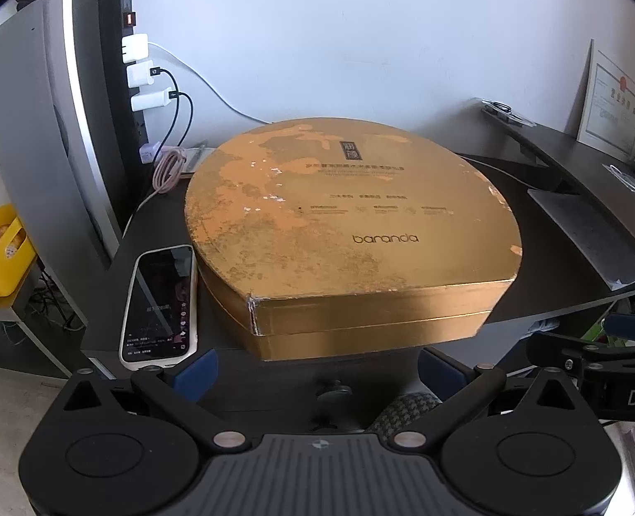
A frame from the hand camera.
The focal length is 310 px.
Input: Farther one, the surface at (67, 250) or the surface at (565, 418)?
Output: the surface at (67, 250)
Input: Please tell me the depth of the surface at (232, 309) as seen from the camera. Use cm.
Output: 23.9 centimeters
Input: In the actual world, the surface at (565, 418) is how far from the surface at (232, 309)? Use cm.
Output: 22.9 centimeters
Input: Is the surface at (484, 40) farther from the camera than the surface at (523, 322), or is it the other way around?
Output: the surface at (484, 40)
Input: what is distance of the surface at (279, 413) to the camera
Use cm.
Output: 42.1 centimeters
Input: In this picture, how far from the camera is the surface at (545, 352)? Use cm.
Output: 12.4 centimeters
